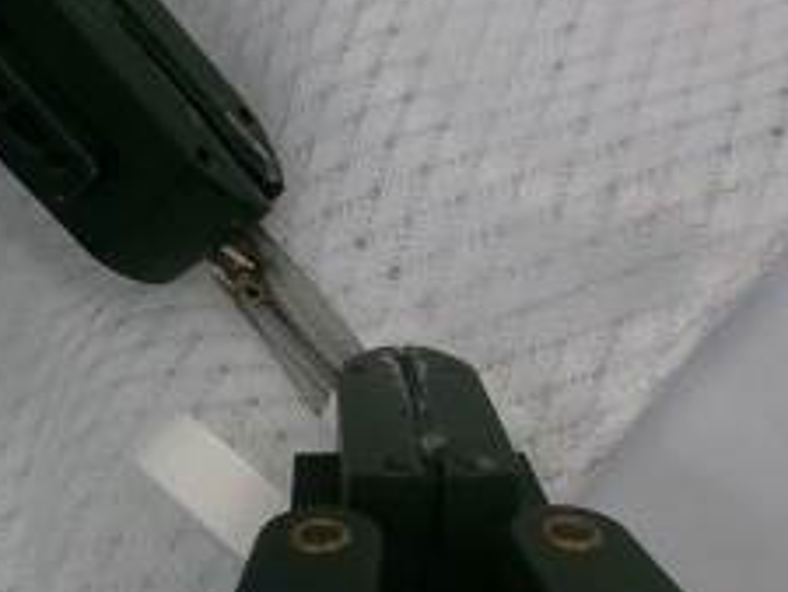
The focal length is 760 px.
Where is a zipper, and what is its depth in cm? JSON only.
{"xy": [309, 338], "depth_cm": 12.0}
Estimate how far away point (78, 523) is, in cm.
11.9
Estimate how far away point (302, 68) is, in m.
0.135
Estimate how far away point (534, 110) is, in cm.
12.6
